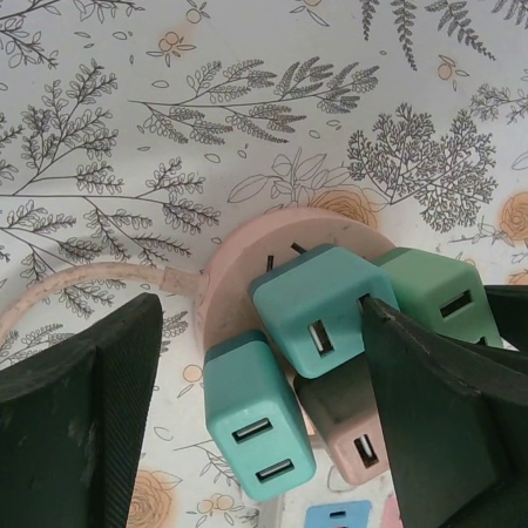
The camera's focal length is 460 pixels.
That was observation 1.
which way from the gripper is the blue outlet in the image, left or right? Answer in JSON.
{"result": "right"}
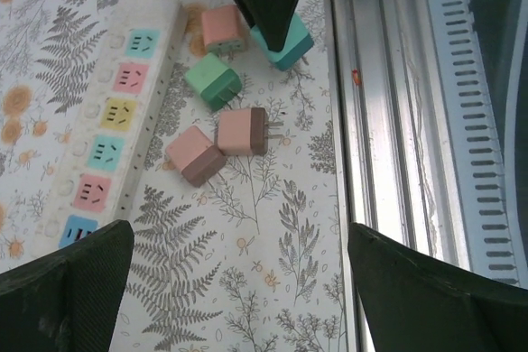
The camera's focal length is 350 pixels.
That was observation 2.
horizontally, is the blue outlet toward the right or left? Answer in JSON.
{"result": "left"}
